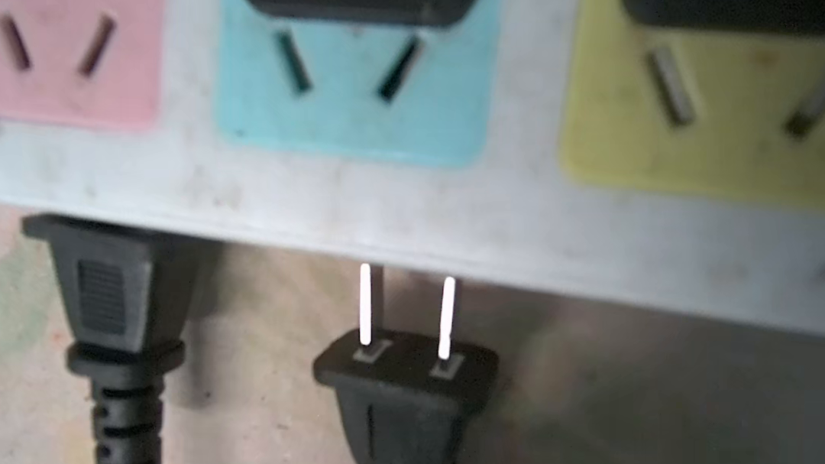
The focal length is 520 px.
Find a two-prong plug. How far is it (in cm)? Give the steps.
Location: (412, 381)
Edges: (313, 364), (468, 418)
Apparent span = sqrt((468 - 313)**2 + (418 - 364)**2) = 164 px
Real span ~ 2.5 cm
Distance = focal length * real span / apparent span = 520 * 2.5 / 164 = 7.9 cm
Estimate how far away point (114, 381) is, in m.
0.086
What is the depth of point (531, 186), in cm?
6.1
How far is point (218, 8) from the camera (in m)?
0.064
